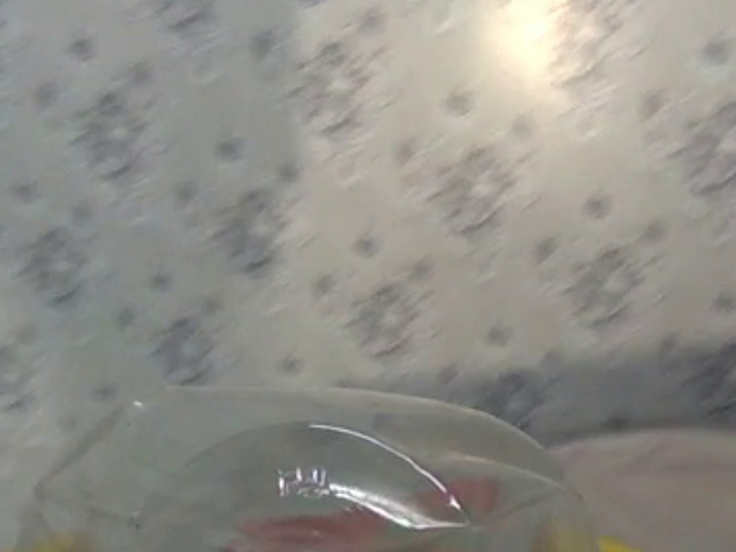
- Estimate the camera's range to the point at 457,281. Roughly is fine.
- approximately 433mm
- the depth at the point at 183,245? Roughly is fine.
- approximately 431mm
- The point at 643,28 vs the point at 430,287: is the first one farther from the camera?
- no
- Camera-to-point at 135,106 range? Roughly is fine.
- approximately 399mm
